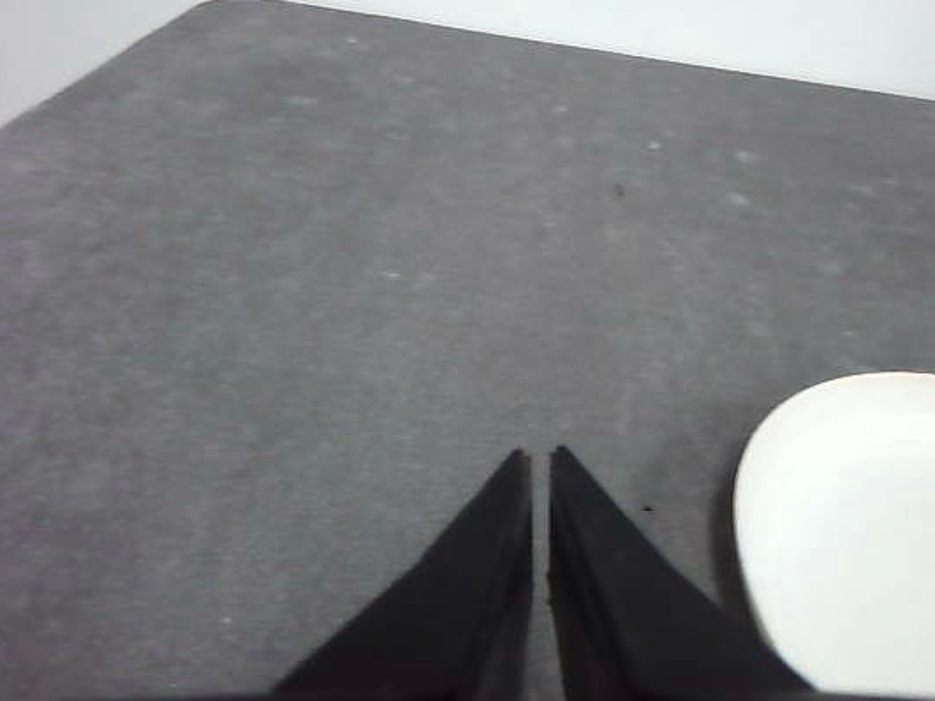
Q1. Which way is the white plate at (923, 534), left or right of the gripper jaws? Answer in JSON.
A1. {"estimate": "right"}

Q2. In image space from the wrist cam, does the gripper go up or down toward the white plate at (923, 534)? Answer in JSON.
A2. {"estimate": "down"}

Q3. Would a 3 in advance of the TCP along its approach vector fall short of the white plate at (923, 534)? Answer in JSON.
A3. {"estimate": true}

